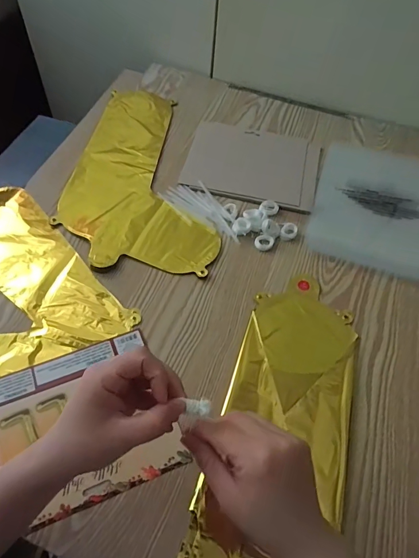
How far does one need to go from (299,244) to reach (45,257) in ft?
1.18

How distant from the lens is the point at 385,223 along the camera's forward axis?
1.920 feet

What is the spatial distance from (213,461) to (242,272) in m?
0.29

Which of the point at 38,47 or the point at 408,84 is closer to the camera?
the point at 408,84

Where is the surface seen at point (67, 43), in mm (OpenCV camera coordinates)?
(-363, -599, 961)

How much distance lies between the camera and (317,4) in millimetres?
656

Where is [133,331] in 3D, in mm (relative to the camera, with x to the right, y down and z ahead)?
(-94, 65, 451)

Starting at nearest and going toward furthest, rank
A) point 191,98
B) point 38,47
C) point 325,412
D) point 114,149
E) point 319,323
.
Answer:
1. point 325,412
2. point 319,323
3. point 114,149
4. point 191,98
5. point 38,47

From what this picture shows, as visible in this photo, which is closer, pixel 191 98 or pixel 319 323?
pixel 319 323

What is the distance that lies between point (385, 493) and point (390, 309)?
0.738ft

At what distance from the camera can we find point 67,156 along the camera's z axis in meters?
0.62

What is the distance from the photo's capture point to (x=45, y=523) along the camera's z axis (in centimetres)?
32.9

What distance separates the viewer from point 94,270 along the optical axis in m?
0.49

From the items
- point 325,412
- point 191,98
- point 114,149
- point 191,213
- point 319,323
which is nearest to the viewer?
point 325,412

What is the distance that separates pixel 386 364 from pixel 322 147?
40.3 cm

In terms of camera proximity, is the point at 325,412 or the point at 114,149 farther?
the point at 114,149

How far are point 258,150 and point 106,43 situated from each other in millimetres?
633

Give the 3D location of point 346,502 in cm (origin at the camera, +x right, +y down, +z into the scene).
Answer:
(13.5, 22.2, 37.1)

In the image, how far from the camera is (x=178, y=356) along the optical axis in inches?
17.35

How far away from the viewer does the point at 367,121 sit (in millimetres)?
745

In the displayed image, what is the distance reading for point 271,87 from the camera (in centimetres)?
75.1

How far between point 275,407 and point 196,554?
0.16 m

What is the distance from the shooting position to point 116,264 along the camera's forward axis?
504mm
